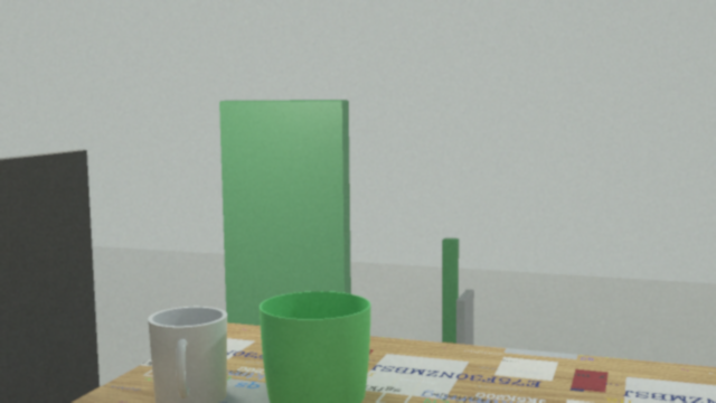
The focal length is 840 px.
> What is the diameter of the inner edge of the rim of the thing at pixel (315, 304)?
12.8 cm
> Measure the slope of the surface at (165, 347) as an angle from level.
88 degrees
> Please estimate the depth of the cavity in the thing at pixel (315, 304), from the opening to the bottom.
10.3 cm
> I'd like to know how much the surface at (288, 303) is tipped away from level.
89 degrees
